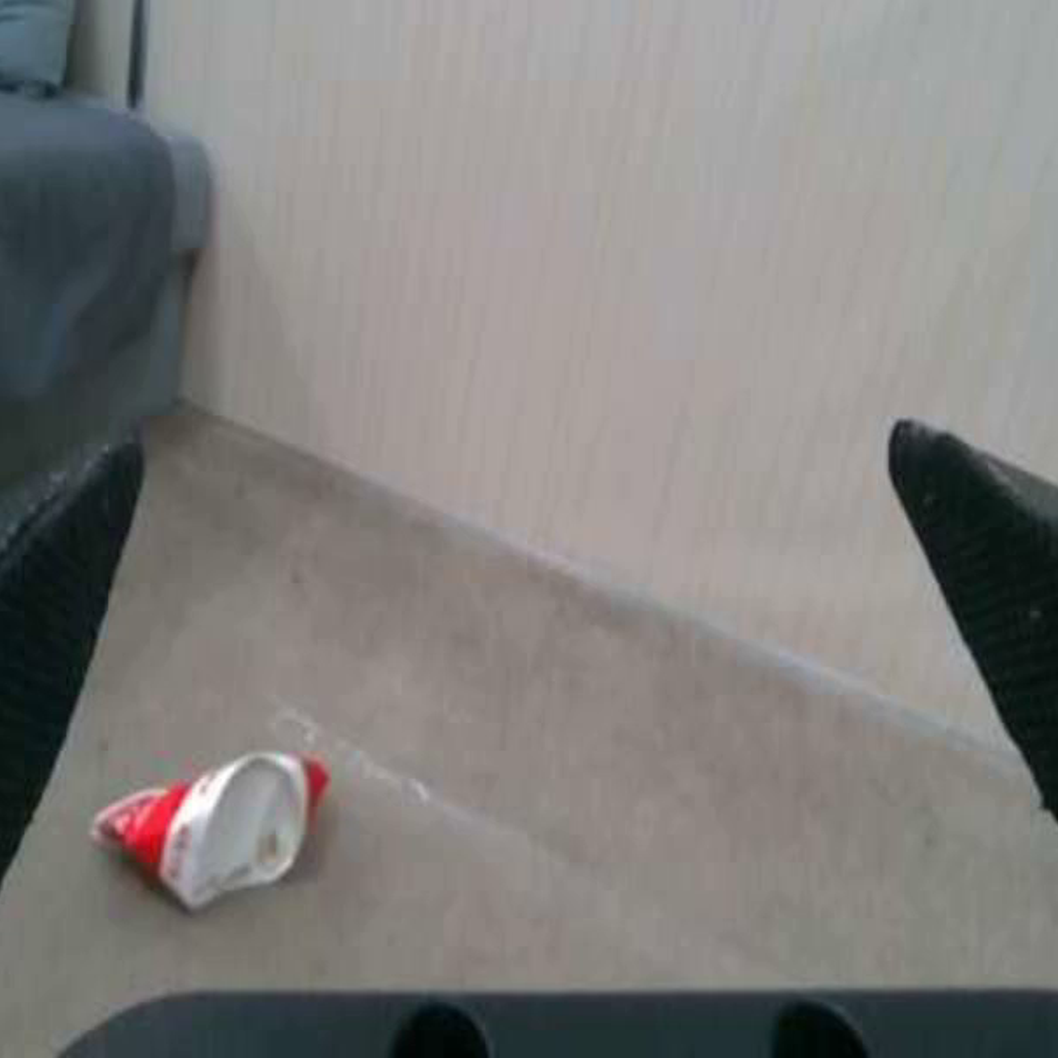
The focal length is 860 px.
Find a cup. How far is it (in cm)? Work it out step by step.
Location: (213, 826)
Opposite edges: (132, 863), (323, 796)
Span in pixels = √((323 − 132)² + (863 − 796)²) = 202 px
Physical span ≈ 13.4 cm
Depth = focal length × physical span / span in pixels = 860 × 13.4 / 202 = 57.0 cm
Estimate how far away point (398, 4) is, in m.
1.003
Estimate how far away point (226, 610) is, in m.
0.840
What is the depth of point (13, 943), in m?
0.523
